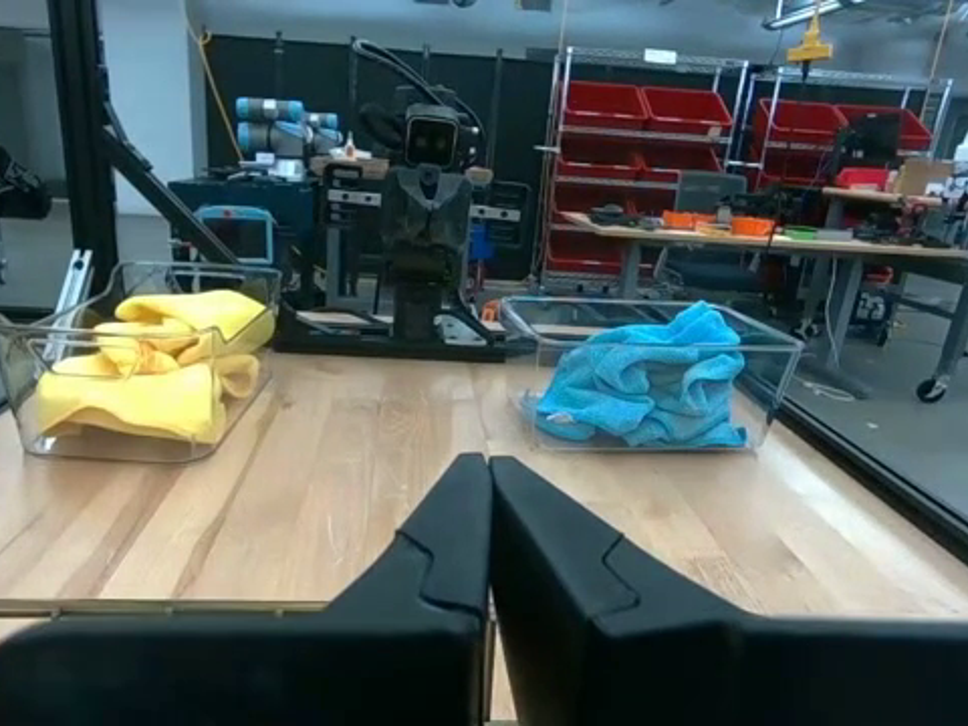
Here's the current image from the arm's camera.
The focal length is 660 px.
- Please report the distance between the lens and the blue towel @ (642, 384). Measure in cm.
- 55.1 centimeters
- I'm curious how wide the blue towel @ (642, 384) is. Measure in cm.
- 15.4 centimeters
